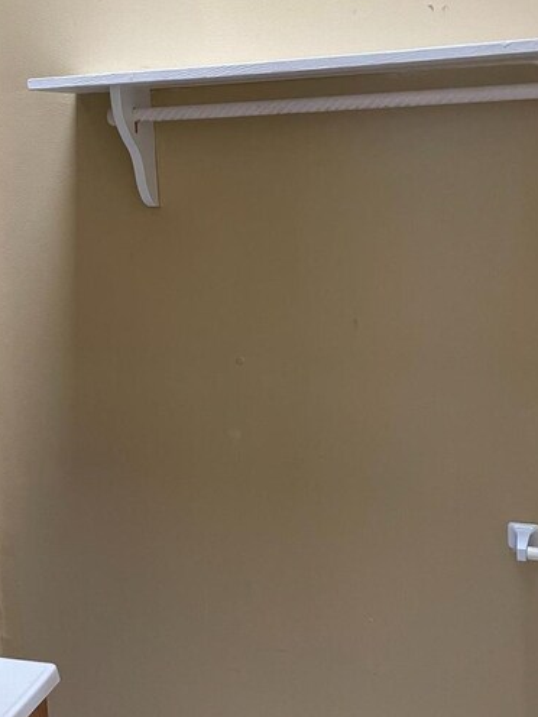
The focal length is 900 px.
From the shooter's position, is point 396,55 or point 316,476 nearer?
point 396,55

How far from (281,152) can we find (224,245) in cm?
21

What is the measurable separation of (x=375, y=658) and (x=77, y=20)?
1.36m

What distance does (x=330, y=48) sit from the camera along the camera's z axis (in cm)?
157

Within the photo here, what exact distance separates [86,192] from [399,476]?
818 millimetres

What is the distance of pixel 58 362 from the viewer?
6.09 feet

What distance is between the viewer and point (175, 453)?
182 centimetres

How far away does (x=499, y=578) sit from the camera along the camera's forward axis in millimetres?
1688

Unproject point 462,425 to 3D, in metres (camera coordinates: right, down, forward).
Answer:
(0.34, 0.12, 1.65)

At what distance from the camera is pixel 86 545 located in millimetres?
1933

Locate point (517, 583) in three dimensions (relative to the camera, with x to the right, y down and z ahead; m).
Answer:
(0.44, 0.40, 1.68)

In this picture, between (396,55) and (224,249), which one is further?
(224,249)

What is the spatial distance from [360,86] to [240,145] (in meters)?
0.25

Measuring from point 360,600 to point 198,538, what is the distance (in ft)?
1.11

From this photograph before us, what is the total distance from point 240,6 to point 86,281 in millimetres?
621

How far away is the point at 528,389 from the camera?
1604 mm

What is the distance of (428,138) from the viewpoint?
5.11 ft

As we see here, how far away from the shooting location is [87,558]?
76.4 inches

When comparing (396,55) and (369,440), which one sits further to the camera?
(369,440)

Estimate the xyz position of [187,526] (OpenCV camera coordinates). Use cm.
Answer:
(-17, 34, 185)

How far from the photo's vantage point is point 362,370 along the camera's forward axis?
66.0 inches
